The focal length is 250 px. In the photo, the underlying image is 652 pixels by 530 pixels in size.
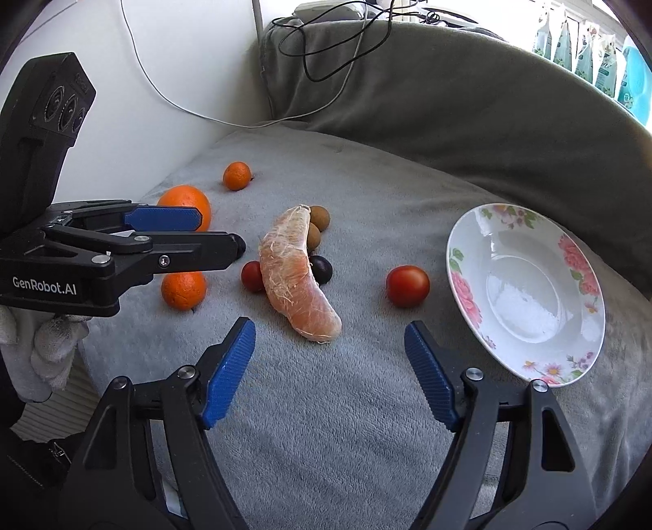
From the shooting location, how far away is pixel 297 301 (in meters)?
0.166

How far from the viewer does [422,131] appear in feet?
0.974

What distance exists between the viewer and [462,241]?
0.184m

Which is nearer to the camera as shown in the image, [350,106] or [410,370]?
[410,370]

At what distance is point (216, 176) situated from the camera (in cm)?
31.9

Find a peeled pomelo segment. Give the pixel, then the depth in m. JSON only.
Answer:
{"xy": [296, 277], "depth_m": 0.171}

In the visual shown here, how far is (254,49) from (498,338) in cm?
55.2

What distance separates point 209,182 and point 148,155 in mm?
136

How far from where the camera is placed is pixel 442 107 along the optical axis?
255 mm

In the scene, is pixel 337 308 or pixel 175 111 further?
pixel 175 111

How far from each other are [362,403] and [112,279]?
14.6cm

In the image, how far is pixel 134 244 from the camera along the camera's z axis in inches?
3.02

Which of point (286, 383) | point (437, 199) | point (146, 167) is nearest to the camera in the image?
point (286, 383)

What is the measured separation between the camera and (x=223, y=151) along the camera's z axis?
14.49 inches

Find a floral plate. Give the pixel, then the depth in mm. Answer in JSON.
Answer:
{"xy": [526, 294], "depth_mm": 168}

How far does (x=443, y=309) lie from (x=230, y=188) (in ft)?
0.886

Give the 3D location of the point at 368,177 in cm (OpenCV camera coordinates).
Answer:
(4.9, -9.4, 28.3)

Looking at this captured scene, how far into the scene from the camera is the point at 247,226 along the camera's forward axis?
0.818 feet

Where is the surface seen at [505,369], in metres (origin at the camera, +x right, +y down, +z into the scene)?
(0.130, 0.082, 0.135)
